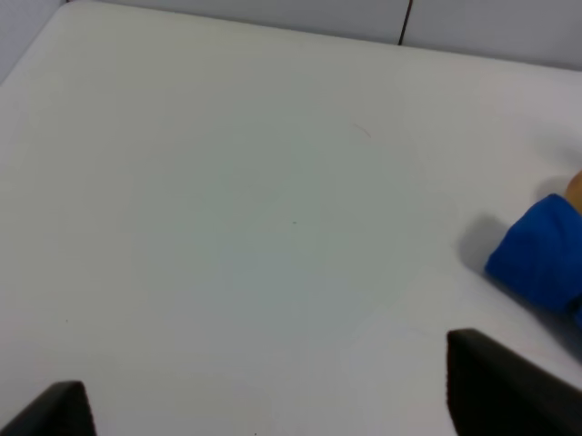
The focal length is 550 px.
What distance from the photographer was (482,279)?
46.0cm

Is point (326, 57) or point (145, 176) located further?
point (326, 57)

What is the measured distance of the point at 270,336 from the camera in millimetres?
415

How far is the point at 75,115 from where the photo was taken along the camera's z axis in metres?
0.570

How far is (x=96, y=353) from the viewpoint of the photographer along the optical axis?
0.400 metres

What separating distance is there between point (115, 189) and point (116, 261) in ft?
0.269

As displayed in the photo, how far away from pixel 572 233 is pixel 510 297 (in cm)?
7.2

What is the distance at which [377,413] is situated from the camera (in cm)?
38.1

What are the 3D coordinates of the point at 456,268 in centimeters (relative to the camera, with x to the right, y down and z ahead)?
(14.0, 4.5, 46.7)

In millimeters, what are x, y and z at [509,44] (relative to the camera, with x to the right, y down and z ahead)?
(266, -206, 676)

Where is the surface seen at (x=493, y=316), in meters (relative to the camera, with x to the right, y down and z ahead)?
(0.159, 0.080, 0.437)

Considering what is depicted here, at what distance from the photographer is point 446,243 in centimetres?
48.3

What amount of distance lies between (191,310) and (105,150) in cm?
20.4

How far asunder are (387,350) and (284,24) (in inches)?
18.02

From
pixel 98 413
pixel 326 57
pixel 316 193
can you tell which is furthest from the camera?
pixel 326 57

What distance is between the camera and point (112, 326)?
0.415 metres

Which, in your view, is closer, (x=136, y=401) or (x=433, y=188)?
(x=136, y=401)

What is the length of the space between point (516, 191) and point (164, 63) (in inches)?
15.99

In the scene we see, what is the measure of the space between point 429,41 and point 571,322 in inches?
15.48

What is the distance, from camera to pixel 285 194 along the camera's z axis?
20.16 inches

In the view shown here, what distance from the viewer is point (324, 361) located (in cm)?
40.4

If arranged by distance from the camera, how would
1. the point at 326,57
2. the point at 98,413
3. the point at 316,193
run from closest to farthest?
the point at 98,413 < the point at 316,193 < the point at 326,57
